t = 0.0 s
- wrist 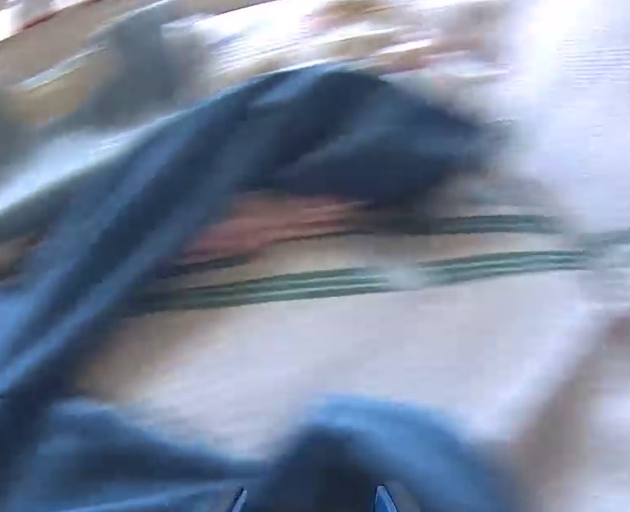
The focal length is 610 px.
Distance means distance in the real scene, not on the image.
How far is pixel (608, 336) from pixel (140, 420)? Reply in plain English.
roughly 251 mm

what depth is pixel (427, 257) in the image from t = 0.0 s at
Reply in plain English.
The depth is 384 mm.

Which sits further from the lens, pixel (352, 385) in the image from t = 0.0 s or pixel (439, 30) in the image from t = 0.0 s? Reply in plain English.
Pixel (439, 30) in the image from t = 0.0 s is deeper.

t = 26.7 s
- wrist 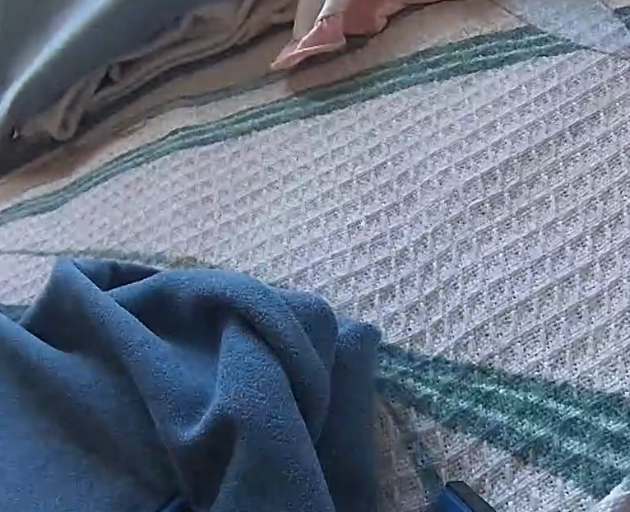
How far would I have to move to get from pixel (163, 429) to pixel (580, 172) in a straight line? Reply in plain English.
Looks like 143 mm.

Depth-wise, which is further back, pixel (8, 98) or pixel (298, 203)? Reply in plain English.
Probably pixel (8, 98).

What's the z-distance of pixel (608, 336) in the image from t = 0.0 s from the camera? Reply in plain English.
It's about 288 mm away.

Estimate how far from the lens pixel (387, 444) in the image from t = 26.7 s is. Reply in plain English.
163 mm.

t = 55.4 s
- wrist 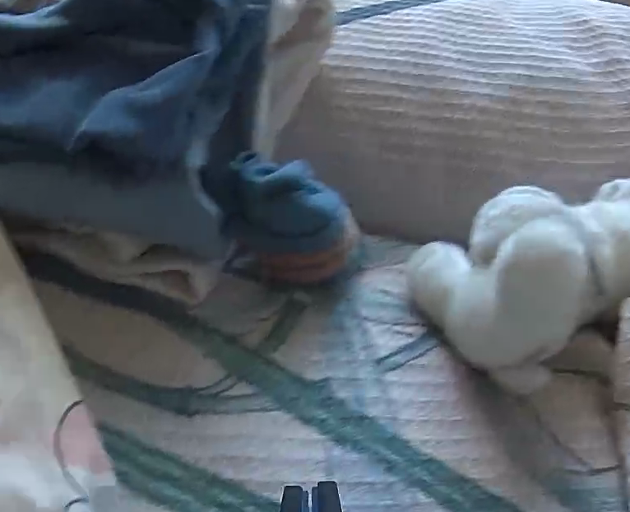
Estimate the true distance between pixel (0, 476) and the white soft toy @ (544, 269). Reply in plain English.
Around 224 mm.

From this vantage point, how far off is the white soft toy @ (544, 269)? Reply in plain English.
It's roughly 226 mm from the lens.

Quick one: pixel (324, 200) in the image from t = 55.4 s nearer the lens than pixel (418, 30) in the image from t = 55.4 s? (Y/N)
Y

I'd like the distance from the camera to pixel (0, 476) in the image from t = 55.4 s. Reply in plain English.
202 mm or so.

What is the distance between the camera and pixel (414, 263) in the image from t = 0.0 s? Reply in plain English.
I'd say 383 mm.

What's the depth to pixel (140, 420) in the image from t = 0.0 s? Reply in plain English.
314 mm from the camera.

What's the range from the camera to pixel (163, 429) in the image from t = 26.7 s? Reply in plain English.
I'd say 132 mm.

